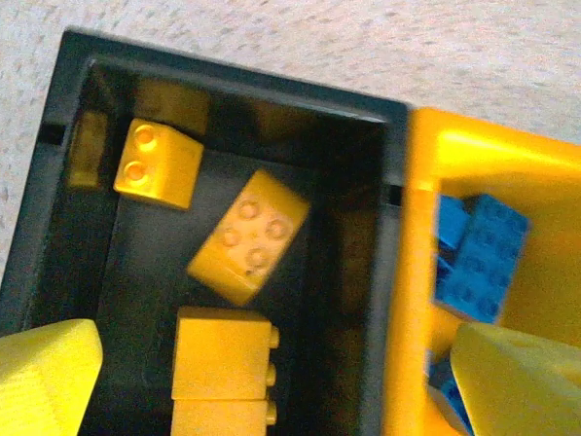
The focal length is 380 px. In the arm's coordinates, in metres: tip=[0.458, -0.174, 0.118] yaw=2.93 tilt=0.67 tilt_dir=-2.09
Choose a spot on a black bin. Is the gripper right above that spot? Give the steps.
Black bin: at (104, 256)
Spot straight below the gripper: (233, 304)
Gap right in the image ≈ -0.059 m
Gap up in the image ≈ 0.022 m
Image right, in the arm's axes = (cos(yaw), sin(yaw)) = (cos(2.93), sin(2.93)) = (-0.978, 0.210)
Image up, in the arm's axes = (-sin(yaw), cos(yaw)) = (-0.210, -0.978)
Move = gap right × image right + gap up × image up = -0.059 × (-0.978, 0.210) + 0.022 × (-0.210, -0.978) = (0.053, -0.034) m
Target = tip + move = (0.458, -0.174) + (0.053, -0.034) = (0.511, -0.208) m
Distance to move = √(0.053² + (-0.034)²) = 0.063 m
Lined up (within 0.02 m)? 0.063 ≥ 0.02, so no
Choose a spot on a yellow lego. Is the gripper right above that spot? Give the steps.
Yellow lego: at (240, 255)
Spot straight below the gripper: (233, 304)
Gap right in the image ≈ 0.002 m
Gap up in the image ≈ 0.023 m
Image right, in the arm's axes = (cos(yaw), sin(yaw)) = (cos(2.93), sin(2.93)) = (-0.978, 0.210)
Image up, in the arm's axes = (-sin(yaw), cos(yaw)) = (-0.210, -0.978)
Move = gap right × image right + gap up × image up = 0.002 × (-0.978, 0.210) + 0.023 × (-0.210, -0.978) = (-0.007, -0.022) m
Target = tip + move = (0.458, -0.174) + (-0.007, -0.022) = (0.451, -0.196) m
Distance to move = √((-0.007)² + (-0.022)²) = 0.023 m
Lined up (within 0.02 m)? 0.023 ≥ 0.02, so no
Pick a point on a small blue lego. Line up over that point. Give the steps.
Small blue lego: at (474, 274)
Spot straight below the gripper: (233, 304)
Gap right in the image ≈ 0.123 m
Gap up in the image ≈ 0.013 m
Image right, in the arm's axes = (cos(yaw), sin(yaw)) = (cos(2.93), sin(2.93)) = (-0.978, 0.210)
Image up, in the arm's axes = (-sin(yaw), cos(yaw)) = (-0.210, -0.978)
Move = gap right × image right + gap up × image up = 0.123 × (-0.978, 0.210) + 0.013 × (-0.210, -0.978) = (-0.123, 0.013) m
Target = tip + move = (0.458, -0.174) + (-0.123, 0.013) = (0.335, -0.161) m
Distance to move = √((-0.123)² + 0.013²) = 0.124 m
Lined up before moving (within 0.02 m)? 0.124 ≥ 0.02, so no
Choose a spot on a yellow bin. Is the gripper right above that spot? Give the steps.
Yellow bin: at (460, 156)
Spot straight below the gripper: (233, 304)
Gap right in the image ≈ 0.087 m
Gap up in the image ≈ 0.063 m
Image right, in the arm's axes = (cos(yaw), sin(yaw)) = (cos(2.93), sin(2.93)) = (-0.978, 0.210)
Image up, in the arm's axes = (-sin(yaw), cos(yaw)) = (-0.210, -0.978)
Move = gap right × image right + gap up × image up = 0.087 × (-0.978, 0.210) + 0.063 × (-0.210, -0.978) = (-0.098, -0.043) m
Target = tip + move = (0.458, -0.174) + (-0.098, -0.043) = (0.360, -0.217) m
Distance to move = √((-0.098)² + (-0.043)²) = 0.107 m
Lined up (within 0.02 m)? 0.107 ≥ 0.02, so no
